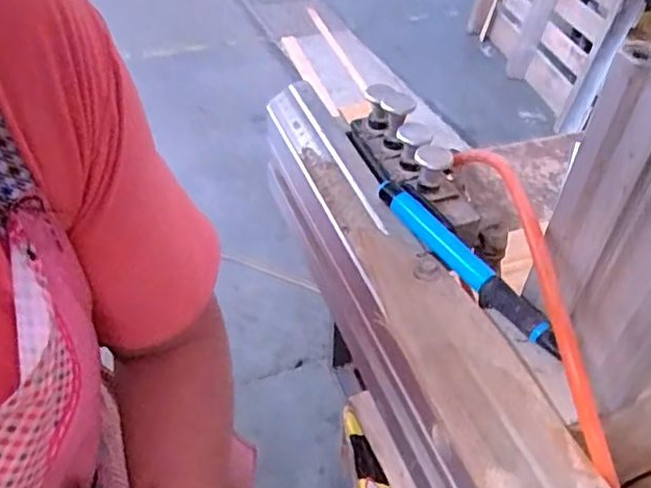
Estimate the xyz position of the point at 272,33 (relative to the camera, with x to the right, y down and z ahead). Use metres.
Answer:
(-0.190, -0.754, 2.198)

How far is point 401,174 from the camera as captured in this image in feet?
1.07

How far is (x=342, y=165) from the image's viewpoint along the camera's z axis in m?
0.34

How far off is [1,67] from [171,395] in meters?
0.25

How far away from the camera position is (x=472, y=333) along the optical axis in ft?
0.85

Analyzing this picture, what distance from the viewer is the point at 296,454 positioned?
4.476 ft

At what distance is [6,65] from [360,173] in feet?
0.58

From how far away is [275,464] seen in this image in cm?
136.4

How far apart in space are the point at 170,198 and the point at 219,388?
13.2cm

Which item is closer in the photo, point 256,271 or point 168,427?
point 168,427

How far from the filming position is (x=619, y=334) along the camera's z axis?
0.745 ft

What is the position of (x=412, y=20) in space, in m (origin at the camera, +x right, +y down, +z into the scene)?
(0.340, -0.871, 2.378)

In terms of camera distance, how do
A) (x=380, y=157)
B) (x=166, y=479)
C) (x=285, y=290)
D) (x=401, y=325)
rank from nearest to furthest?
(x=401, y=325), (x=380, y=157), (x=166, y=479), (x=285, y=290)

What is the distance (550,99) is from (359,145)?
6.881 ft

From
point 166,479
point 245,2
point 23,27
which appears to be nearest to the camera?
point 23,27

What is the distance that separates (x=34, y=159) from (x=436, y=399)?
183 millimetres

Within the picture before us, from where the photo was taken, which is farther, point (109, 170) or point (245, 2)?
point (245, 2)

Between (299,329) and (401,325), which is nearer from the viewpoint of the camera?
(401,325)

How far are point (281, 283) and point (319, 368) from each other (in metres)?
0.30

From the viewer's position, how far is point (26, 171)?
240 millimetres

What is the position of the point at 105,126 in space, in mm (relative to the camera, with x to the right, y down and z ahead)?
(-93, -50, 260)

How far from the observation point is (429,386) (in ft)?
0.81

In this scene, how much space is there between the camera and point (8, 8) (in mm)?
216
